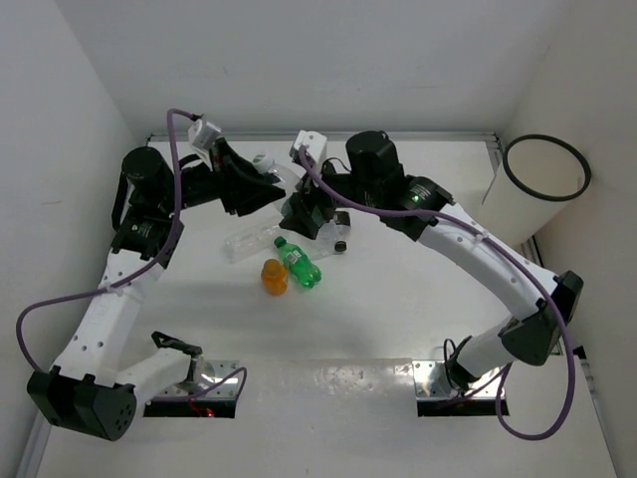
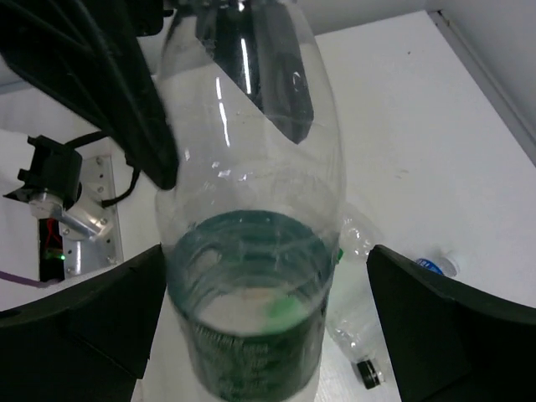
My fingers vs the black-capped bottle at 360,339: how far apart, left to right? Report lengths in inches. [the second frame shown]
right: 4.9 inches

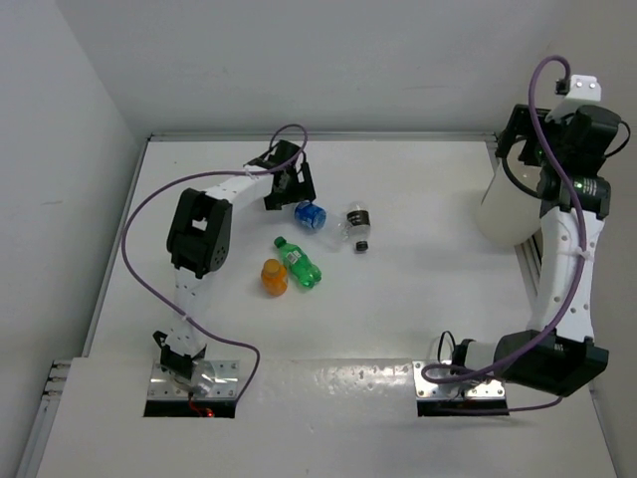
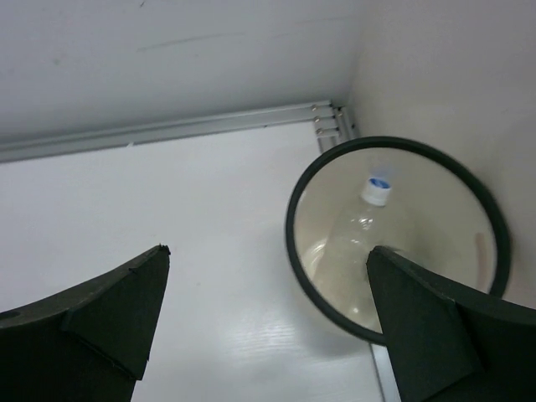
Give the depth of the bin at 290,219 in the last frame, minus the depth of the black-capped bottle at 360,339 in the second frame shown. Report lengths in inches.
-6.5 inches

